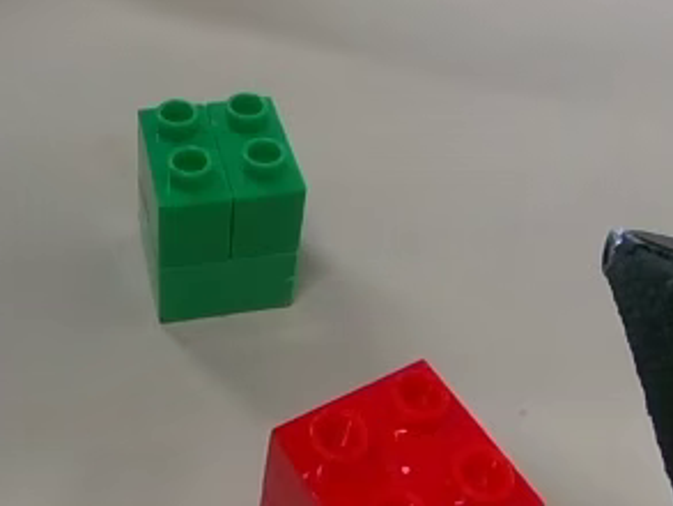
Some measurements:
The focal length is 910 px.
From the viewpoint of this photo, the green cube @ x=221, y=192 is 18.5 cm away.
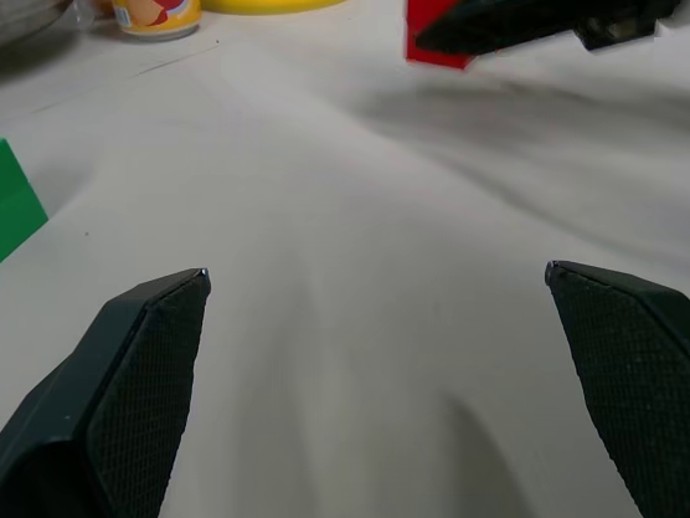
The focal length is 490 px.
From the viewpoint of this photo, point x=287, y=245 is 17.9 cm away.
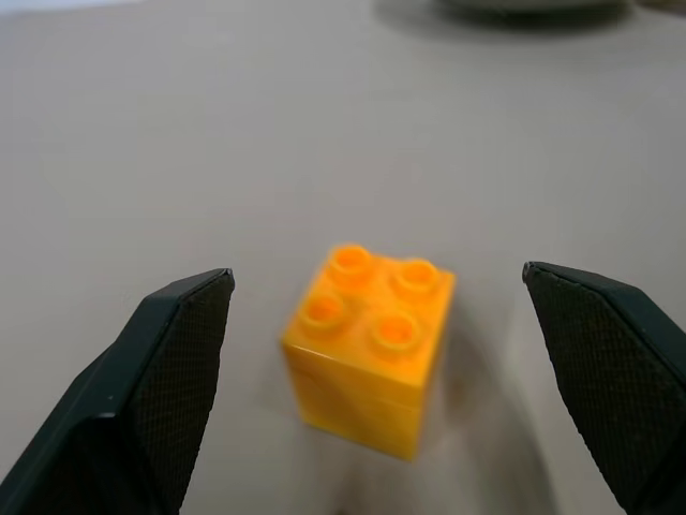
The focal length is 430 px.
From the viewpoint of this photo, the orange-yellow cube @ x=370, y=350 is 9.3 cm away.
